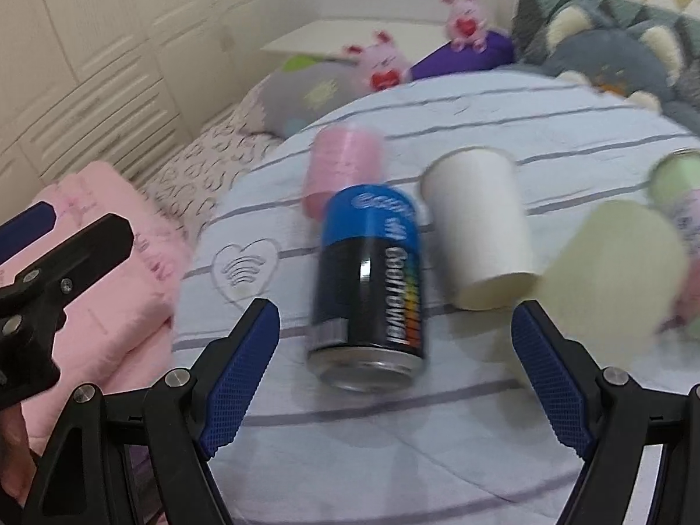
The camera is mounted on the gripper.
<question>If the arm was aimed at the can at x=368, y=284 but stopped at the white cup at x=479, y=229, on which side of its target did it miss, right or left?</question>
<answer>right</answer>
<question>Were the wrist camera rolled upside down about its lens axis, would the can at x=368, y=284 show up to the left or right of the white cup at x=479, y=229?</question>
<answer>right</answer>
